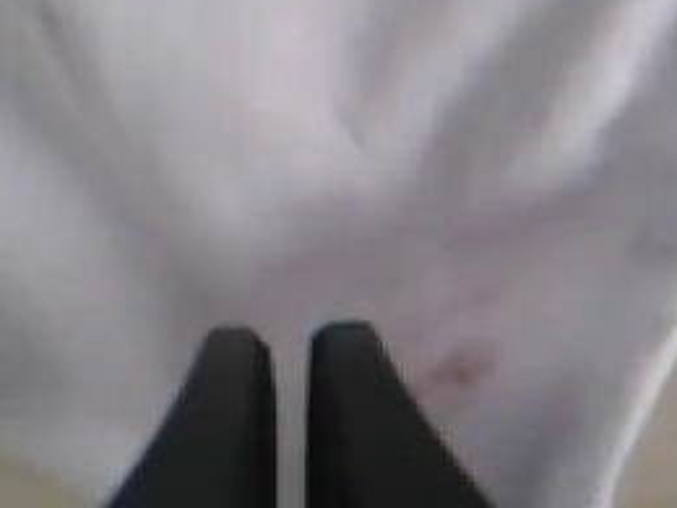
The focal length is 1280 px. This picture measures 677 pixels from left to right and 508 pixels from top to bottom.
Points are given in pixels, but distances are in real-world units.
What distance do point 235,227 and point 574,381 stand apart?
4.3cm

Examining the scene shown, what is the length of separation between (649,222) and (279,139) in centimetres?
4.3

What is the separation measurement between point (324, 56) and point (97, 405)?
0.051 meters

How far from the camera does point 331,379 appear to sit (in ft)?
0.345

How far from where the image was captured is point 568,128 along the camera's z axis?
144mm

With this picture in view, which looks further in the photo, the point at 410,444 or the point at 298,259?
the point at 298,259

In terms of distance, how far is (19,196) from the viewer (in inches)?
6.01

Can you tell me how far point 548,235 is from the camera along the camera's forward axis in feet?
0.491

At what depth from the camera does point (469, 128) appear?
14.6cm

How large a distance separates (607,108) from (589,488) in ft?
0.144

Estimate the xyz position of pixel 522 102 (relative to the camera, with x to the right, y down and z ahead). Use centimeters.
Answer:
(2.1, -1.7, 14.4)

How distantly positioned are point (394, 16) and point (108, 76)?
0.034m

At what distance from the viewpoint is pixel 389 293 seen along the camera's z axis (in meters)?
0.153

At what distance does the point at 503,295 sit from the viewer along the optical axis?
152 millimetres

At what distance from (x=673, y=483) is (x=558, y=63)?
0.051m

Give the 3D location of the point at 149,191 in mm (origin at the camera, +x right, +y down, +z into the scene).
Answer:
(-22, -7, 151)

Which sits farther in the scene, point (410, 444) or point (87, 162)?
point (87, 162)

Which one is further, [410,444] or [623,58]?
[623,58]

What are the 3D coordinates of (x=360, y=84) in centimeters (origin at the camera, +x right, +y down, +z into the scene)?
(0.3, -1.9, 14.6)

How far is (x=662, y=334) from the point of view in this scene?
0.492 feet

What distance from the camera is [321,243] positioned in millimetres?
152
